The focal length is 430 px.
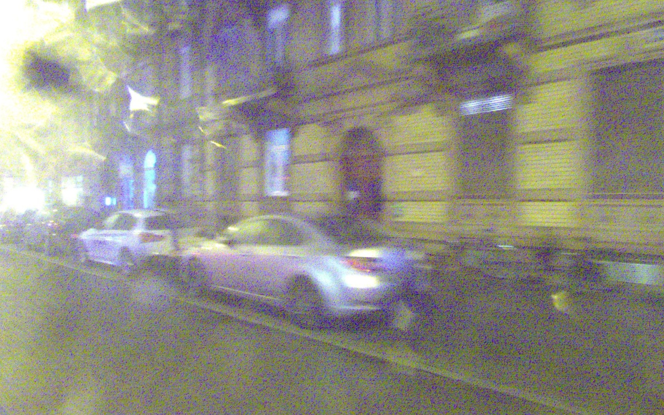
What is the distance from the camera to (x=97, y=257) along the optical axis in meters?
10.3

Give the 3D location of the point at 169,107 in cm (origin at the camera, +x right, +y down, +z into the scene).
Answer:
(-655, -390, 1734)

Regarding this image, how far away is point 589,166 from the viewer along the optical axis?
24.4 ft

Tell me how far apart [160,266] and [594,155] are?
853 centimetres

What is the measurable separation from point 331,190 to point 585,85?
20.5ft

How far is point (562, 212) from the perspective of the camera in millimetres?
7710

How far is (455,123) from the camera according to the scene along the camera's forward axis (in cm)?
913

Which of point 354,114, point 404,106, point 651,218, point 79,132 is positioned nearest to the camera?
point 651,218

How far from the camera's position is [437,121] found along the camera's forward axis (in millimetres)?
9383

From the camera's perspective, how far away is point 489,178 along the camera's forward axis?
345 inches

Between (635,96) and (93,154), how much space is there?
23572 mm

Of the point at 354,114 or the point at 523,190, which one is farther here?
the point at 354,114

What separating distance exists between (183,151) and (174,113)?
4.95 ft

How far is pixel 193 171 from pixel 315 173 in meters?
6.38

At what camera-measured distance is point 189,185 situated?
17.0 meters

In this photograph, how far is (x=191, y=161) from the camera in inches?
638

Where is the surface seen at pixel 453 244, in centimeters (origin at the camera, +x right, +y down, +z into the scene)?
(258, 76, 912)

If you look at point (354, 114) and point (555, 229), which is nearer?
point (555, 229)

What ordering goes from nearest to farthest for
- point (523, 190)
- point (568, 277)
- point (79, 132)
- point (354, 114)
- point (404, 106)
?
point (568, 277) → point (523, 190) → point (404, 106) → point (354, 114) → point (79, 132)

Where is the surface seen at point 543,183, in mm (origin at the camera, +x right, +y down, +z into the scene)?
(3922, -426, 7946)

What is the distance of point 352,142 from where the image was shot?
38.5ft

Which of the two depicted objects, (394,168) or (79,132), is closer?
(394,168)

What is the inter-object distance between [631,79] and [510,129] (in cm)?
213
